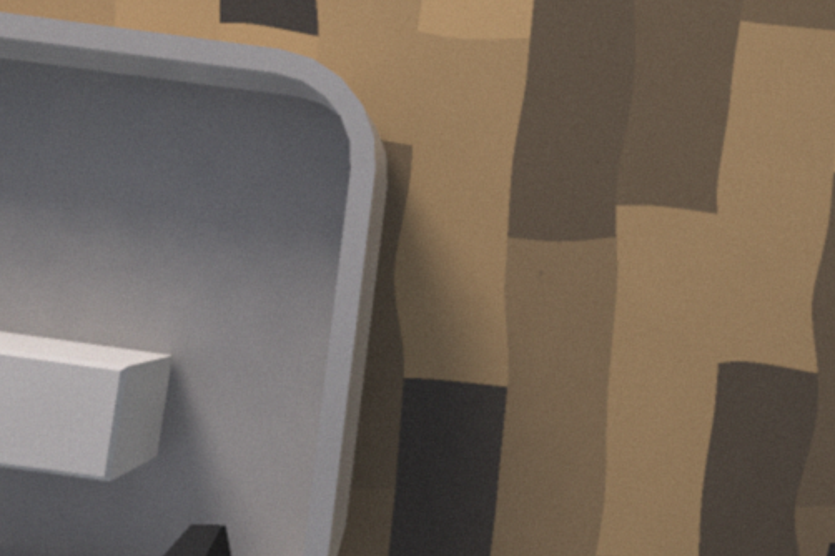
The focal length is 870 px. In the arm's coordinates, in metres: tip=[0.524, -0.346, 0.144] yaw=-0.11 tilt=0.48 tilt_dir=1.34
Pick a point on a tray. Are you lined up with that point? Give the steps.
Tray: pixel (202, 272)
Where the gripper would land: (500, 421)
Gap right in the picture ~ -0.087 m
Gap up in the picture ~ 0.042 m
Picture right, in the arm's axes = (cos(yaw), sin(yaw)) = (cos(-0.11), sin(-0.11)) = (0.994, -0.110)
Picture up, in the arm's axes = (-sin(yaw), cos(yaw)) = (0.110, 0.994)
Move = gap right * picture right + gap up * picture up = -0.087 * (0.994, -0.110) + 0.042 * (0.110, 0.994) = (-0.082, 0.051) m
New position = tip + move = (0.524, -0.346) + (-0.082, 0.051) = (0.442, -0.295) m
Length of the move = sqrt((-0.082)**2 + 0.051**2) = 0.097 m
Lined up (within 0.02 m)? 0.097 >= 0.02, so no
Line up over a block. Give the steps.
Block: pixel (72, 405)
Where the gripper would land: (500, 421)
Gap right in the picture ~ -0.107 m
Gap up in the picture ~ 0.007 m
Picture right, in the arm's axes = (cos(yaw), sin(yaw)) = (cos(-0.11), sin(-0.11)) = (0.994, -0.110)
Picture up, in the arm's axes = (-sin(yaw), cos(yaw)) = (0.110, 0.994)
Move = gap right * picture right + gap up * picture up = -0.107 * (0.994, -0.110) + 0.007 * (0.110, 0.994) = (-0.106, 0.019) m
New position = tip + move = (0.524, -0.346) + (-0.106, 0.019) = (0.418, -0.327) m
Length of the move = sqrt((-0.106)**2 + 0.019**2) = 0.108 m
Lined up to begin with (within 0.02 m)? 0.108 >= 0.02, so no
